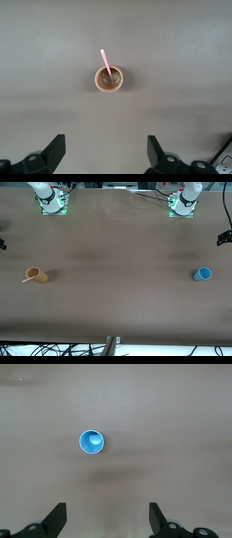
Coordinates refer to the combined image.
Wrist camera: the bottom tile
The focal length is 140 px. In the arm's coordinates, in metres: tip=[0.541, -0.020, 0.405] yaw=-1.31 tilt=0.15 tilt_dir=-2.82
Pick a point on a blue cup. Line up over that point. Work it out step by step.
Blue cup: at (91, 442)
Spot straight below the gripper: (113, 443)
Offset right in the picture ≈ -0.086 m
Offset up in the picture ≈ 0.007 m
Picture right, in the arm's axes = (cos(yaw), sin(yaw)) = (cos(-1.31), sin(-1.31)) = (0.258, -0.966)
Picture up, in the arm's axes = (-sin(yaw), cos(yaw)) = (0.966, 0.258)
Move = offset right × picture right + offset up × picture up = -0.086 × (0.258, -0.966) + 0.007 × (0.966, 0.258) = (-0.015, 0.085) m
Target = tip + move = (0.541, -0.020) + (-0.015, 0.085) = (0.526, 0.065) m
Distance to move = √((-0.015)² + 0.085²) = 0.086 m
Lined up already (within 0.02 m)? 0.086 ≥ 0.02, so no
